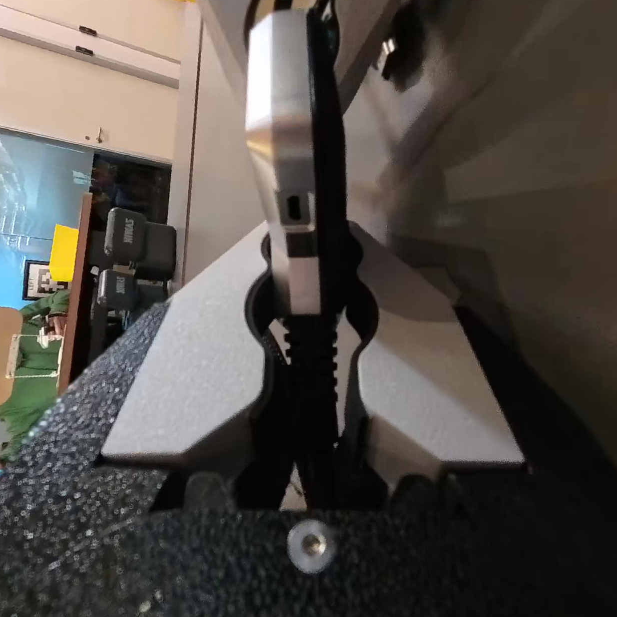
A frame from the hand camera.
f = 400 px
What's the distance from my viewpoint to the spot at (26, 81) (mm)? About 3491 mm
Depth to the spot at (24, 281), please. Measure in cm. About 229.0 cm
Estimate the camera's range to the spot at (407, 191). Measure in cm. About 14.6 cm
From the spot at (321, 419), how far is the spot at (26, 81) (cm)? About 476.4 cm
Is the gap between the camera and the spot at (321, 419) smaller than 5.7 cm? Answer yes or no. No
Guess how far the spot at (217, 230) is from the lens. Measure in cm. About 37.6 cm
